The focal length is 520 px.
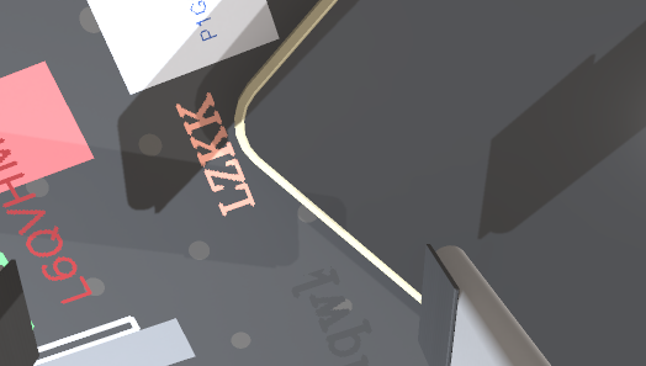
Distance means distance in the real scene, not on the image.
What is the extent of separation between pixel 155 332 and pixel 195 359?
0.012 m

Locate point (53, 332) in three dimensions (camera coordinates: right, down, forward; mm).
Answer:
(-65, 36, 120)

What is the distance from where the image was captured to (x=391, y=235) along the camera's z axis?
0.374 ft

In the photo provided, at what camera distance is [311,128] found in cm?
10.4

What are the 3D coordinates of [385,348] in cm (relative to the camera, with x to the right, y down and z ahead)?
(1.6, 4.2, 13.3)

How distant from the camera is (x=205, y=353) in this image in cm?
12.7

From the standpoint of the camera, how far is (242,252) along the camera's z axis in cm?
12.0

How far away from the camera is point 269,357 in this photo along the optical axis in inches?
5.12

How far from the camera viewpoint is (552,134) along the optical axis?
4.37 inches

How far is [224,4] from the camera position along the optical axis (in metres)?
0.103

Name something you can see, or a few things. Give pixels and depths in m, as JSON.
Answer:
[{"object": "phone", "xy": [551, 165], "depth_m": 0.113}]

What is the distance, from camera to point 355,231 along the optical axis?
11.3 centimetres
